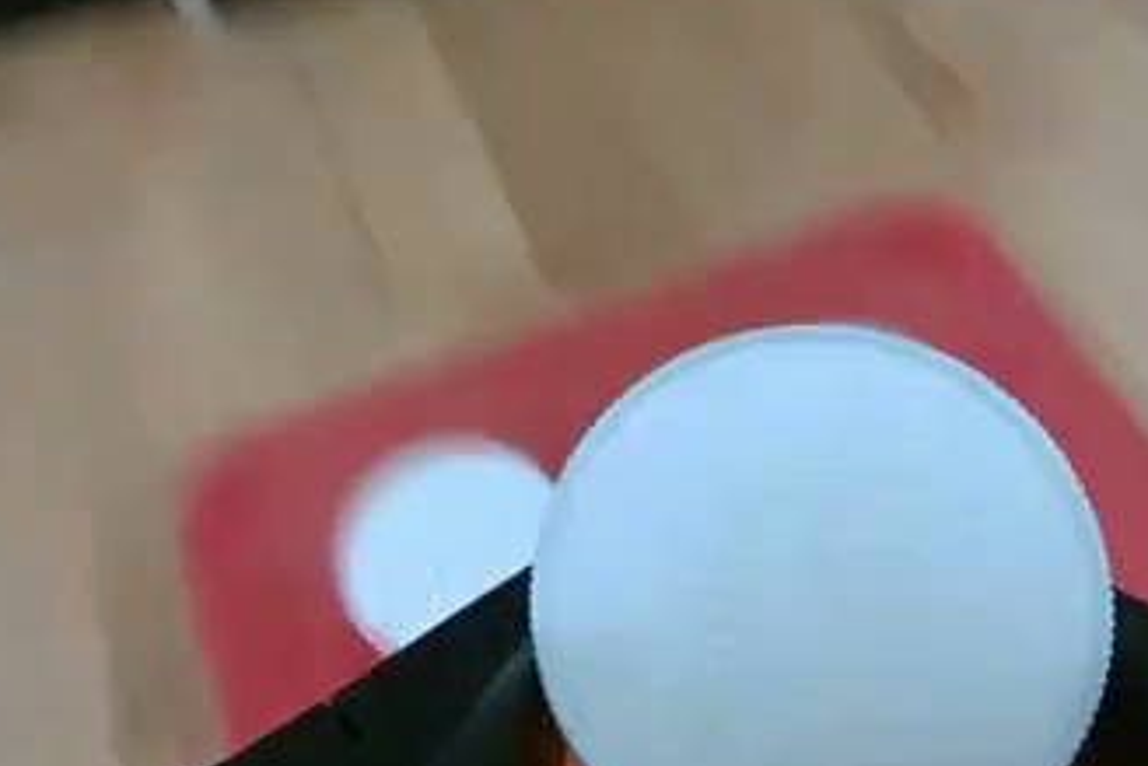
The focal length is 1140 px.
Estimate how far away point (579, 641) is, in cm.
9.1
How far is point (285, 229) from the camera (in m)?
0.362
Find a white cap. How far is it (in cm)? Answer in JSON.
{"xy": [827, 564], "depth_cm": 9.2}
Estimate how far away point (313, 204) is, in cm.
36.7
